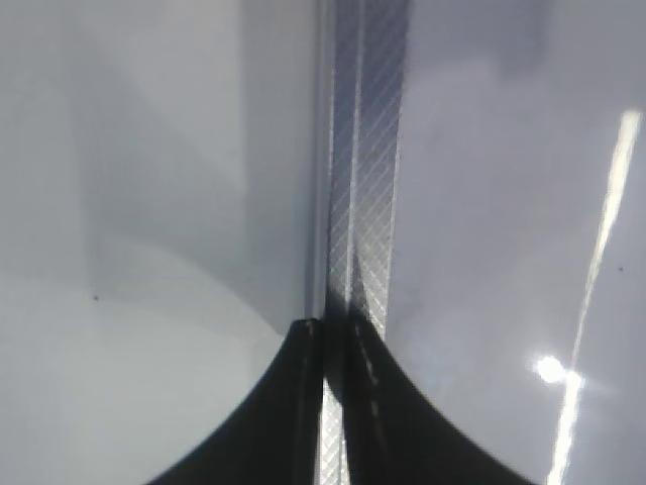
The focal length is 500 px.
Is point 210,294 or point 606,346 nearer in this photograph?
point 210,294

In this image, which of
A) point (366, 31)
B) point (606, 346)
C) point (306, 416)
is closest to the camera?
point (306, 416)

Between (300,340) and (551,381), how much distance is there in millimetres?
89

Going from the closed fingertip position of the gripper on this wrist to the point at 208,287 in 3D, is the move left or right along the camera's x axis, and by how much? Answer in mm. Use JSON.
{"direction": "left", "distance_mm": 31}

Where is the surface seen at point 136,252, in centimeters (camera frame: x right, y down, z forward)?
(-4.4, 0.6, 11.7)

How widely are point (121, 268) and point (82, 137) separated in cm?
3.1

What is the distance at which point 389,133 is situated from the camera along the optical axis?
4.49 inches

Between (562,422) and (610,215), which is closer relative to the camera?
(610,215)

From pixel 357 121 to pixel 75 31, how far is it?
60 mm

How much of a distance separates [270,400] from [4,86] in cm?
8.1

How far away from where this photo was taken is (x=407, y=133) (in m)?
0.12

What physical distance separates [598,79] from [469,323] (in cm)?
6.9

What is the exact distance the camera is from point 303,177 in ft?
0.39

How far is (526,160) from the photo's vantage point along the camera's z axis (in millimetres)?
124

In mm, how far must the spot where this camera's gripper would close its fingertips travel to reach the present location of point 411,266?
33

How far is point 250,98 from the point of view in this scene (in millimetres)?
110

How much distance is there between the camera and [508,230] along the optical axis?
12.9 centimetres

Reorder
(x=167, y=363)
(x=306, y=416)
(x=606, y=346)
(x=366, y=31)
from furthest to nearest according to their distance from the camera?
(x=606, y=346), (x=167, y=363), (x=366, y=31), (x=306, y=416)

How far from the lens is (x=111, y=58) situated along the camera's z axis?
102 mm

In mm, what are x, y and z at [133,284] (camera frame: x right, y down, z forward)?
(-45, 14, 119)

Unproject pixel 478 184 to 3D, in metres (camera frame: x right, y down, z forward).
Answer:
(0.039, -0.010, 0.123)

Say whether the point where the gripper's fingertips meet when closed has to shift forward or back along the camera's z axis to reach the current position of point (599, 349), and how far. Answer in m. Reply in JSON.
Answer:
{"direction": "forward", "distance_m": 0.028}

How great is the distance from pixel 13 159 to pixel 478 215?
10.7 centimetres

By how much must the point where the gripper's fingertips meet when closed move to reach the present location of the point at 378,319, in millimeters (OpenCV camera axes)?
(11, -11, 7)

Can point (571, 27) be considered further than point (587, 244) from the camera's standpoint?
No

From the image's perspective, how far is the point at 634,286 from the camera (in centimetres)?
14.2

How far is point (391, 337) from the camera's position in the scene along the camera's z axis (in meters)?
0.13
